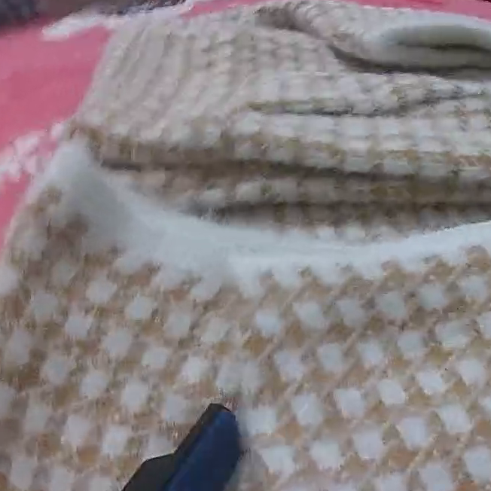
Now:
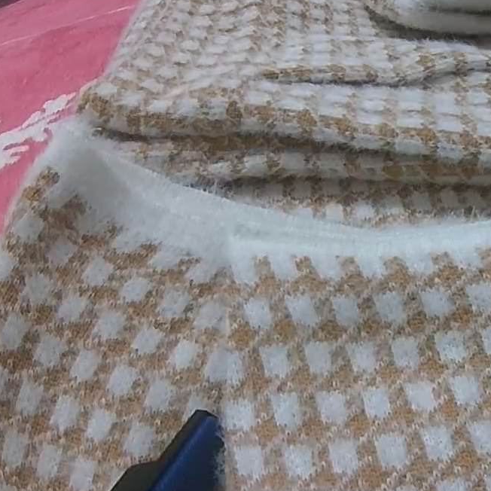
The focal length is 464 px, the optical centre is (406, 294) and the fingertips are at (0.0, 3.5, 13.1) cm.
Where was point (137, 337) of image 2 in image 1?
[147, 354]
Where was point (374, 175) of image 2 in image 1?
[362, 196]
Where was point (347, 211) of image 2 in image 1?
[338, 233]
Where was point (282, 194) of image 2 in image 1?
[274, 220]
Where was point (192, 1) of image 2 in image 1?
[166, 39]
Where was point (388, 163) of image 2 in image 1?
[375, 185]
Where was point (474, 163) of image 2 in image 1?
[455, 180]
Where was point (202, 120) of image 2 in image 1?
[195, 148]
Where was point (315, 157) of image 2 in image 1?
[306, 182]
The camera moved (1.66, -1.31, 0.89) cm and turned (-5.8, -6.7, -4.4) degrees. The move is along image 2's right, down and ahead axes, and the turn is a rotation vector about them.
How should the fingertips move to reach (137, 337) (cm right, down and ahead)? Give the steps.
Match in image 1: (147, 354)
Lens distortion: too large to triangulate
Estimated depth ≈ 11.1 cm
Right of the camera ≈ -7.3 cm
Down from the camera ≈ 1.2 cm
Offset = (right, down, depth) - fingertips = (-7.3, 1.2, 11.1) - (0.0, 3.5, 13.1) = (-7.3, -2.3, -2.0) cm
Between the fingers? no
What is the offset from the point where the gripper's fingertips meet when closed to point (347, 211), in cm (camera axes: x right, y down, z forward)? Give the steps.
Match in image 1: (338, 233)
Lens distortion: small
Without the rotation = (338, 233) rotated by (5.8, 6.7, 4.4) degrees = (399, 182)
Shift in x = 399 - 347 = 52 px
Pixels from centre = 399 - 406 = -7 px
Depth = (focal length * move right - pixels from centre * move ahead) / shift = (464 * 1.66 - (-7) * 0.89) / 52 = (770.24 - (-6.23)) / 52 = 776.47 / 52 = 14.9 cm
Right of the camera = (x - centre x) * depth / focal length = (347 - 406) * 14.9 / 464 = -1.9 cm
Down from the camera = (y - centre y) * depth / focal length = (211 - 294) * 14.9 / 464 = -2.7 cm
Offset = (right, down, depth) - fingertips = (-1.9, -2.7, 14.9) - (0.0, 3.5, 13.1) = (-1.9, -6.2, 1.8) cm
Between the fingers? no
